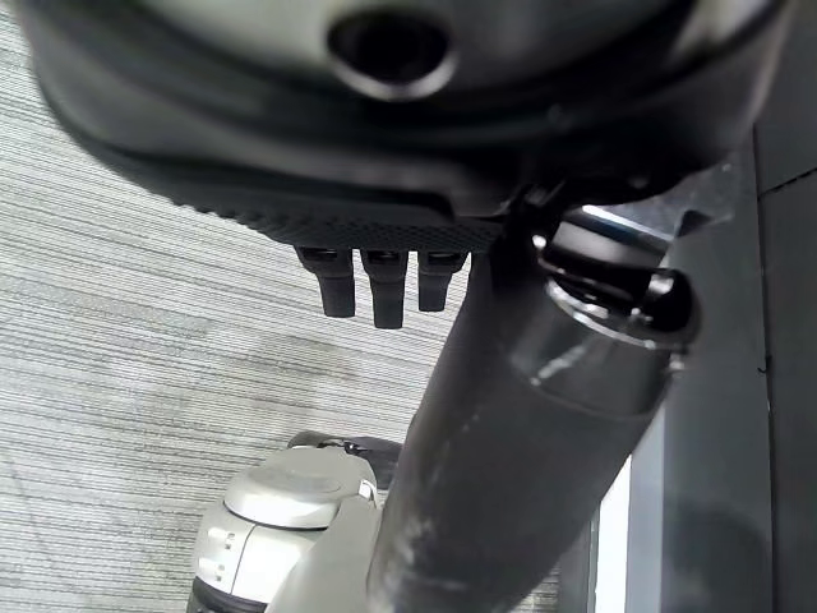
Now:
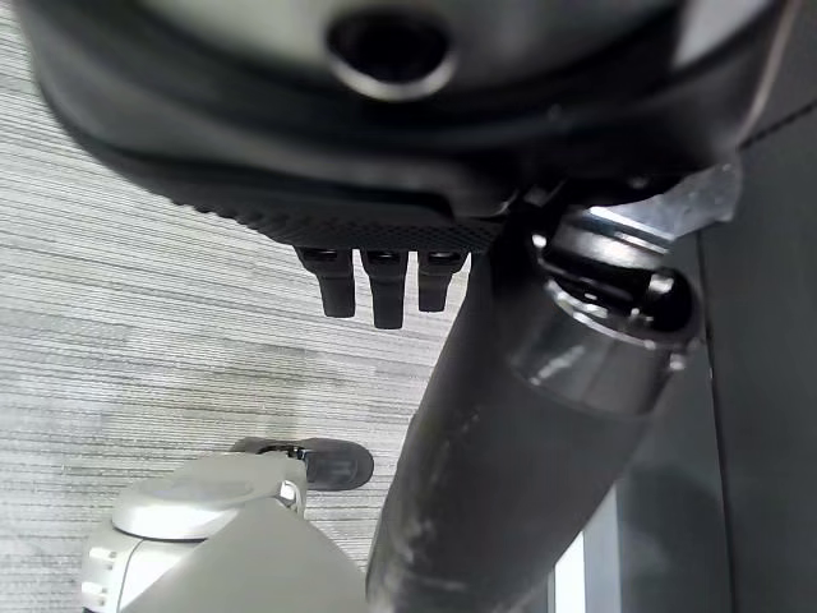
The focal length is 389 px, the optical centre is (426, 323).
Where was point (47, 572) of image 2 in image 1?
[122, 541]
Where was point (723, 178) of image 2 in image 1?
on the gripper
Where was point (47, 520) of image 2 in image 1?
[126, 492]
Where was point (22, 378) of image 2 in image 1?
[114, 359]
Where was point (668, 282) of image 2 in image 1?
on the gripper
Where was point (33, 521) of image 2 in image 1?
[113, 493]
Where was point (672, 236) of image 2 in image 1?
on the gripper
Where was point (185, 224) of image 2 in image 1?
hidden
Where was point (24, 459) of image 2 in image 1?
[110, 434]
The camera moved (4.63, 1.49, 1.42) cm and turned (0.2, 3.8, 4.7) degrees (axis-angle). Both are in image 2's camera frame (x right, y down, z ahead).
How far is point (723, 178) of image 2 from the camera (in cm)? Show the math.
Match in image 1: it moves with the camera, so can't triangulate
Depth by eye ≈ 5.9 cm
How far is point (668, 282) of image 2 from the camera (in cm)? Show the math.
Match in image 1: it moves with the camera, so can't triangulate
Depth by eye ≈ 6.6 cm
